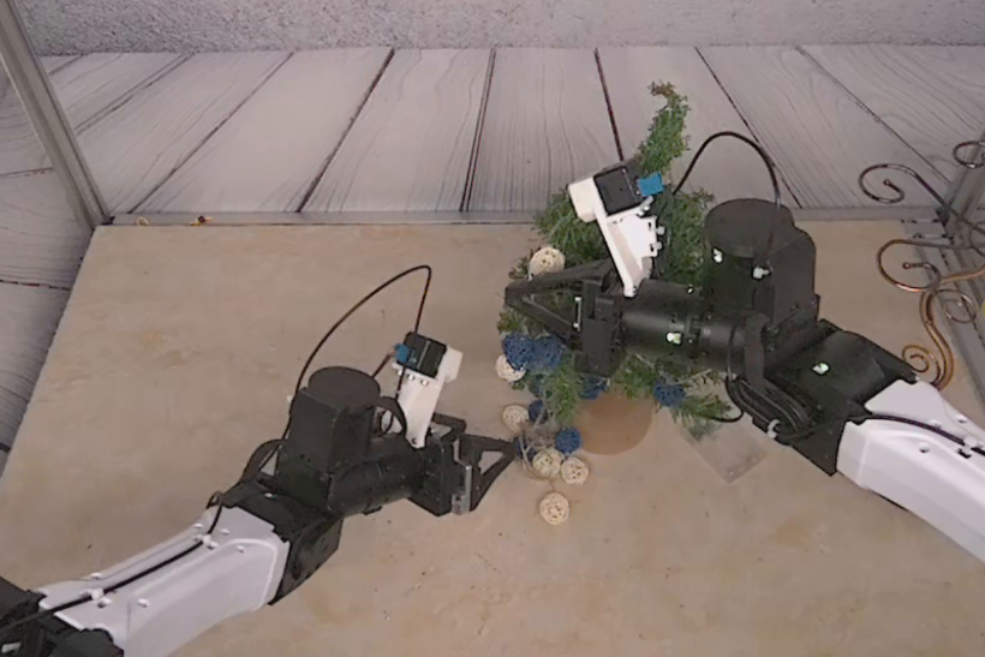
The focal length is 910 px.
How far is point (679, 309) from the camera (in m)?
0.636
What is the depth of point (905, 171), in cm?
81.5
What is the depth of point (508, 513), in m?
0.954
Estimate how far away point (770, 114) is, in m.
1.166
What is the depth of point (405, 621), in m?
0.886
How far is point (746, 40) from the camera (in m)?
1.080
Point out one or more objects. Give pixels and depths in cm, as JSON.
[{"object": "small green christmas tree", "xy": [615, 412], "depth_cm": 97.4}, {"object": "black metal glass rack", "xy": [972, 214], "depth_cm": 124.2}]
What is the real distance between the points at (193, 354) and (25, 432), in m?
0.202
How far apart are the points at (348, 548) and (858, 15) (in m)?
0.829
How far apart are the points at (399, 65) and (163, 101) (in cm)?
30.0
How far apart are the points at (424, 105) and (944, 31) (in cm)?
62.3
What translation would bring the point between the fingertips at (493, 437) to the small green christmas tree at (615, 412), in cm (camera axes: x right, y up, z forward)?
13.4, 0.6, 12.2
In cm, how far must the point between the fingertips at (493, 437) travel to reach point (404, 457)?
12.0
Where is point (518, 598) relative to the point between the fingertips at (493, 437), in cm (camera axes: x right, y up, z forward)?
2.6, -16.8, 4.7
